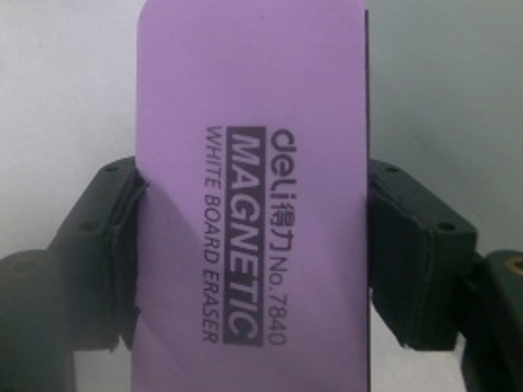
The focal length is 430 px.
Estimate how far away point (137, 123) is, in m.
0.085
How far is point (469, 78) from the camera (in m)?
0.125
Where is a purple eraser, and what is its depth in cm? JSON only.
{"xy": [252, 49], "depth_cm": 8.1}
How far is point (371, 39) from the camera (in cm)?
15.1
